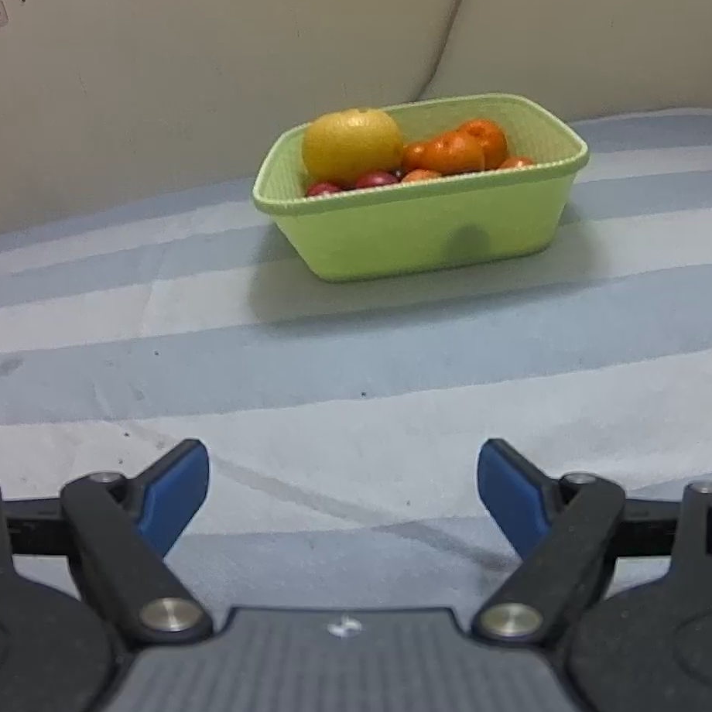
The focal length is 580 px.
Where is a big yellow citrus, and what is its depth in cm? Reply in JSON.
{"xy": [351, 142], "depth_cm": 35.0}
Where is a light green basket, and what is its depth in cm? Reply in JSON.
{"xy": [431, 234], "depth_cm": 27.6}
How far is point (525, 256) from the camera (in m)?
0.291
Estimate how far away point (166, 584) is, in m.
0.063
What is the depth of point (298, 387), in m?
0.243
